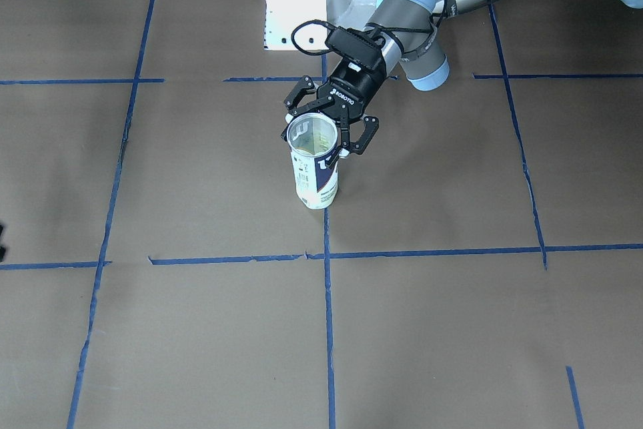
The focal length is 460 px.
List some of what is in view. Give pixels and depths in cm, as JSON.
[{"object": "clear tennis ball can", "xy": [312, 137], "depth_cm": 76.0}]
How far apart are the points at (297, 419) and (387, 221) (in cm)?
37.1
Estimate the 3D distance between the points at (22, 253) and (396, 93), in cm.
76.7
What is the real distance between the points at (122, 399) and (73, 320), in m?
0.16
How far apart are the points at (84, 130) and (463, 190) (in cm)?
76.3
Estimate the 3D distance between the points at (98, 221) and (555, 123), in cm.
92.5
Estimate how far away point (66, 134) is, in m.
0.91
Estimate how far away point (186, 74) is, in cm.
98.2
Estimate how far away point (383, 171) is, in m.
0.91
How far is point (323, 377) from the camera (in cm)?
75.0
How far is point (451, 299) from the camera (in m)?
0.81
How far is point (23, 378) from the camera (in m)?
0.73
